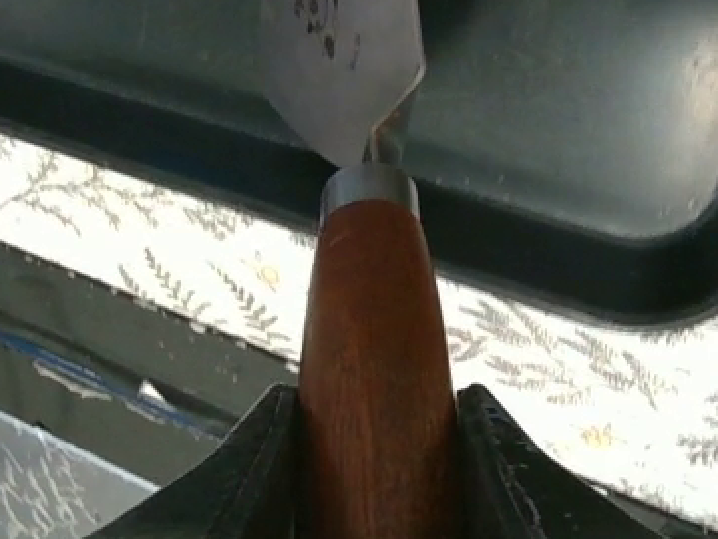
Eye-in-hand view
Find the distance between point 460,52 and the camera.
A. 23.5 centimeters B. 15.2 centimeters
A. 23.5 centimeters
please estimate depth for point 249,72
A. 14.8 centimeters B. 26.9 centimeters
B. 26.9 centimeters
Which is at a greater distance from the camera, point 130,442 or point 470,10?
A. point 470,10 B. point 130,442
B. point 130,442
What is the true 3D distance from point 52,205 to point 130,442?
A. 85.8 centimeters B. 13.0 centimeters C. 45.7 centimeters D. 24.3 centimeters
B. 13.0 centimeters
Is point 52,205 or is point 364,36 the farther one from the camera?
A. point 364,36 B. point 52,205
B. point 52,205
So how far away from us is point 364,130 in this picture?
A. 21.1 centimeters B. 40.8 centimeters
A. 21.1 centimeters
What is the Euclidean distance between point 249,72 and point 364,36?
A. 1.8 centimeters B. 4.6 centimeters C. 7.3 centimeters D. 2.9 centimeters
C. 7.3 centimeters
